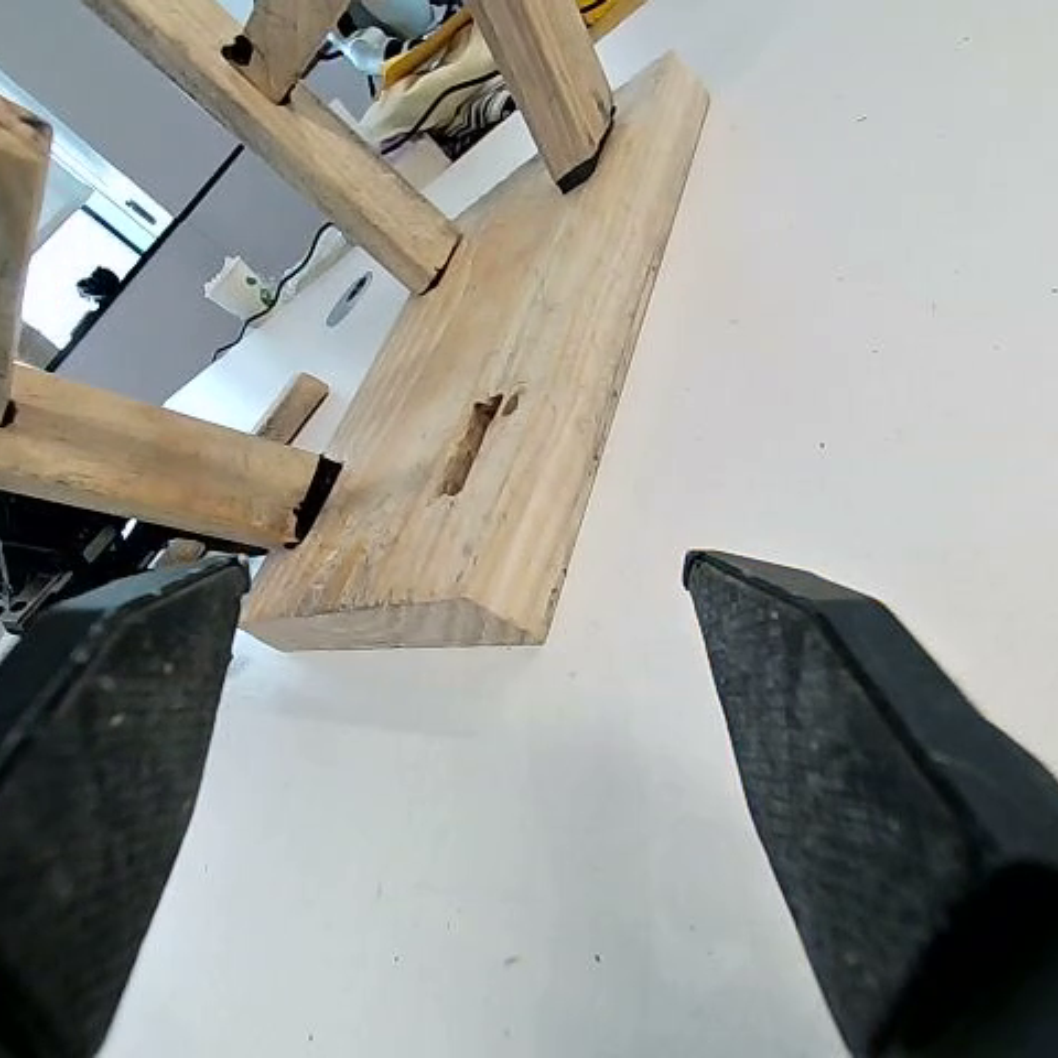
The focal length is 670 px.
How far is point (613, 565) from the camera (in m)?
0.163
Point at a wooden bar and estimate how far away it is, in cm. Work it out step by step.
Position in the image: (298, 137)
Edges: (252, 149), (305, 89)
Size in the image = √((305 − 252)² + (149 − 89)²) = 80 px
Actual size ≈ 3.5 cm
Distance from the camera = focal length × actual size / size in the image = 670 × 3.5 / 80 = 29.3 cm
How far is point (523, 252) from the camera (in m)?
0.257
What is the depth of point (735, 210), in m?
0.206
